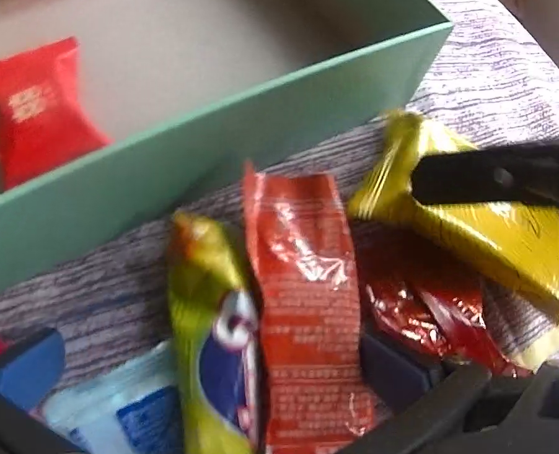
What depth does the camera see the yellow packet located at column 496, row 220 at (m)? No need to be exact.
0.17m
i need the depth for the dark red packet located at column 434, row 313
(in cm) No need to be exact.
17cm
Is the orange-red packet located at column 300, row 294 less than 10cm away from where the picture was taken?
No
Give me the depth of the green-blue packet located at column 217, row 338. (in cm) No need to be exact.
14cm
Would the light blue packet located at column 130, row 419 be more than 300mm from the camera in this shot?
No
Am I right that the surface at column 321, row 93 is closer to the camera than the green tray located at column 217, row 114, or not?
No
